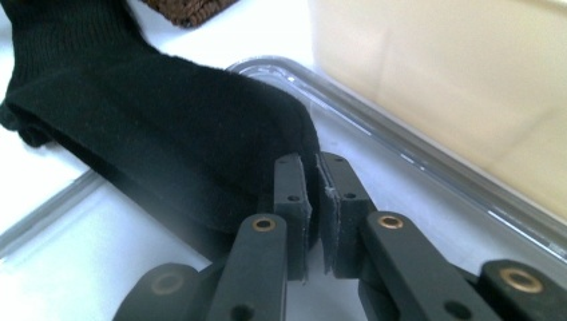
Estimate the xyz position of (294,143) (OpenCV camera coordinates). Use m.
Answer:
(0.005, -0.007, 0.119)

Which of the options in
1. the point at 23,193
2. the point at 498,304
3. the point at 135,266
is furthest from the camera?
the point at 23,193

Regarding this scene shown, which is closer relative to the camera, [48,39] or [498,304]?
[498,304]

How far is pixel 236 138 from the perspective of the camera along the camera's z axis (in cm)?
12.7

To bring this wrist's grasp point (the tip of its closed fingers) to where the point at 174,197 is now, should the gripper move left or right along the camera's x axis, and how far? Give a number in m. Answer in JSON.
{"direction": "left", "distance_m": 0.050}

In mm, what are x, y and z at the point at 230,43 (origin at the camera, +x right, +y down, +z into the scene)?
(-34, -75, 186)

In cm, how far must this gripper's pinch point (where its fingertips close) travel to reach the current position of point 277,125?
2.9

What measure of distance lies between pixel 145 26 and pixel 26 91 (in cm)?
9.1

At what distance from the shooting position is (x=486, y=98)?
0.326 ft

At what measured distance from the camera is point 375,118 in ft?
0.469

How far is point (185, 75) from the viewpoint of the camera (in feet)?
0.529

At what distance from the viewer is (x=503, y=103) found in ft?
0.316

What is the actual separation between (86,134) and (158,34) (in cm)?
10.3

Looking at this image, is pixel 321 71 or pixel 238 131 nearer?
pixel 238 131

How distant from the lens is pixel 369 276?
7.1 centimetres

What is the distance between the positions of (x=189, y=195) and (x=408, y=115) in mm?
102

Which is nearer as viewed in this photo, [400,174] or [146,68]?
[400,174]

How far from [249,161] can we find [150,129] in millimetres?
55

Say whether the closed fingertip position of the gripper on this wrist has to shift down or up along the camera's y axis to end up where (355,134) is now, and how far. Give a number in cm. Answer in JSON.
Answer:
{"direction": "up", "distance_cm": 1.9}

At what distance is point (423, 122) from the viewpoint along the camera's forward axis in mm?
130

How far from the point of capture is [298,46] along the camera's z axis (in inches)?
6.98

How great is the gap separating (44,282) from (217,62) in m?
0.139

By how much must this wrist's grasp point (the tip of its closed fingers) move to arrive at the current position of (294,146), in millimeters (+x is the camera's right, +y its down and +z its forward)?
(-4, -12, 6)

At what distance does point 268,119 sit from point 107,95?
0.091 meters

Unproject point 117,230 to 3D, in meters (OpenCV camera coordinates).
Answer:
(-0.074, 0.031, 0.128)

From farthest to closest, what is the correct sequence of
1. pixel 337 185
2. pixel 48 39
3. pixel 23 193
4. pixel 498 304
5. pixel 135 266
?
pixel 48 39, pixel 23 193, pixel 135 266, pixel 337 185, pixel 498 304

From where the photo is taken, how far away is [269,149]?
4.73 inches
